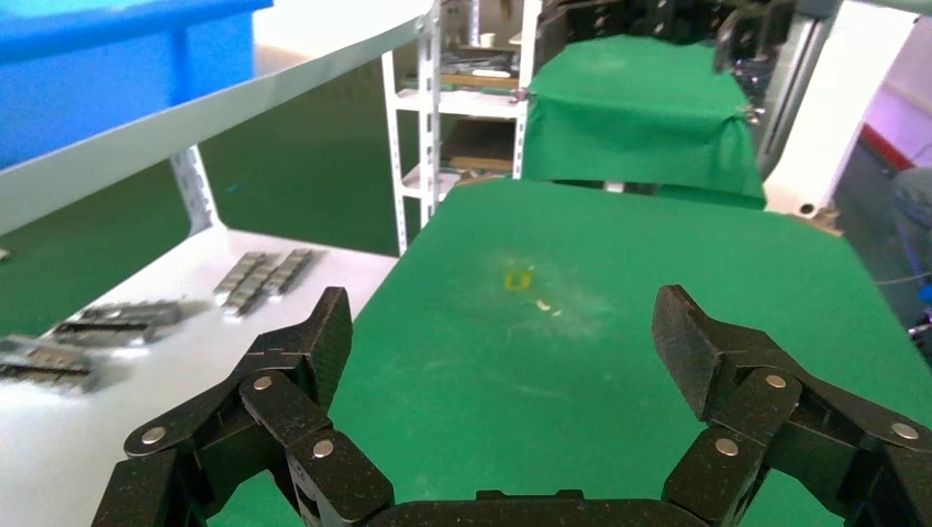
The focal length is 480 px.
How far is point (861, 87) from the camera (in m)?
2.168
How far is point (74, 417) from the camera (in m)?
0.602
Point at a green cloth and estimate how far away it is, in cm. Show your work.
Pixel: (635, 120)
Edge pixels: (534, 101), (747, 128)
Size in the image = sqrt((747 - 534)^2 + (128 - 101)^2) = 215 px
Actual size ≈ 66.9 cm
Depth = focal length * actual size / size in the image = 480 * 66.9 / 215 = 149.4 cm
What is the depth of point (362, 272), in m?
0.892
